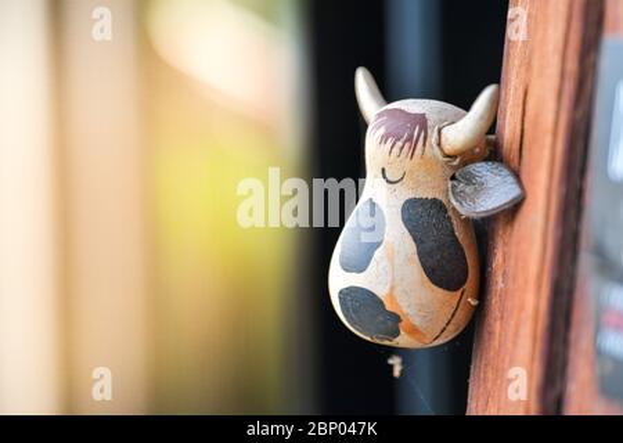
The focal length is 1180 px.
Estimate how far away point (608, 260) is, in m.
0.320
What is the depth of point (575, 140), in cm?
33.5
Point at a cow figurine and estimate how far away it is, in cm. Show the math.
Pixel: (418, 218)
Edge pixels: (393, 345), (440, 104)
Span in the image = sqrt((440 - 393)^2 + (345 - 104)^2) = 246 px
Real span: about 8.0 cm
Depth = focal length * real span / span in the image = 1180 * 8.0 / 246 = 38.4 cm
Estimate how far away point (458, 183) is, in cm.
37.7
